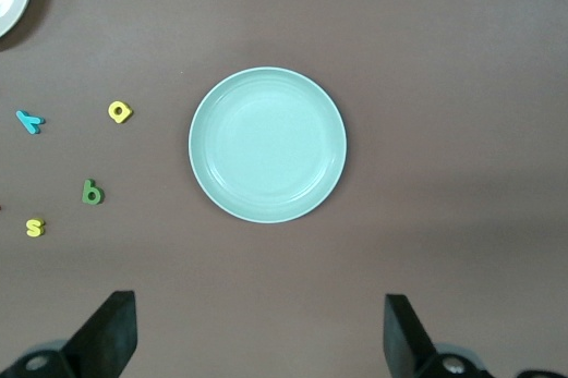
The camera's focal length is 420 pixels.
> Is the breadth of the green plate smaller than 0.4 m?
yes
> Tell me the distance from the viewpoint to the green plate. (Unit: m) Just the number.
0.552
